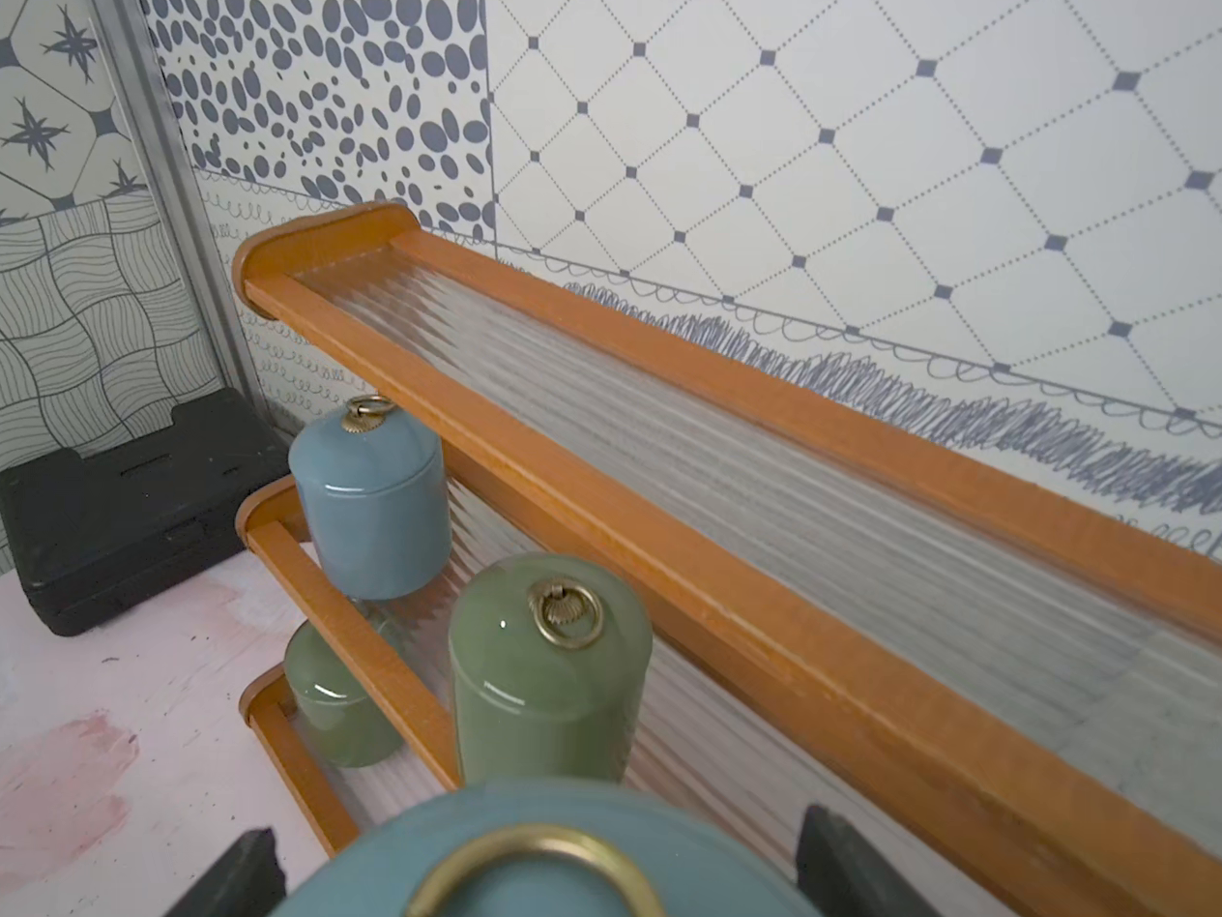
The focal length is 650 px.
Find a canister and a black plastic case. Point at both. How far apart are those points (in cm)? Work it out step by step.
Canister: pixel (366, 453), depth ≈ 31.1 cm
Black plastic case: pixel (115, 521), depth ≈ 54.4 cm
Offset across the image ≈ 27.4 cm
Depth offset = 54.4 − 31.1 = 23.3 cm
Distance = √(offset across the image² + depth offset²) = √(27.4² + 23.3²) = 36.0 cm
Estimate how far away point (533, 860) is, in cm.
6.6
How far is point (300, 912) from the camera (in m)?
0.07
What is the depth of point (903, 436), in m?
0.21
